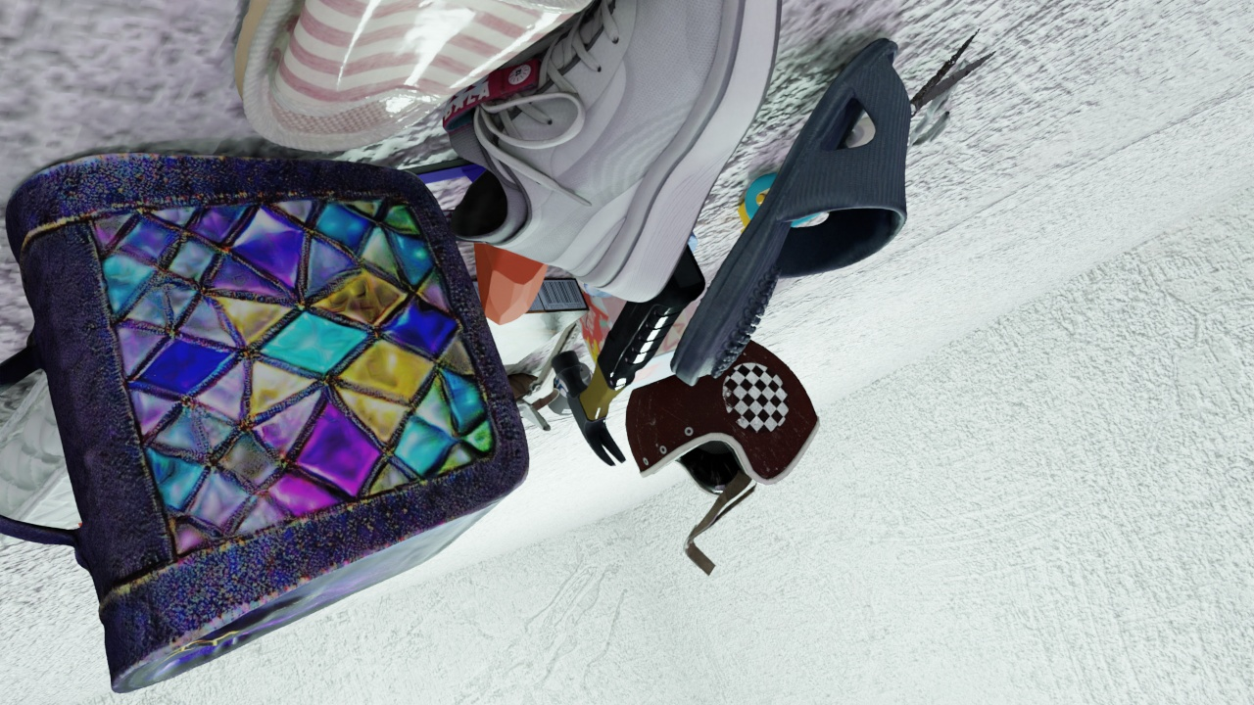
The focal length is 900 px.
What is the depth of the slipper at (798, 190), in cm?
55.4
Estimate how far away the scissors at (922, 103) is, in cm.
65.7
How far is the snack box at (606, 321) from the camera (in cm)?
78.0
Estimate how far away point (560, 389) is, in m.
0.999
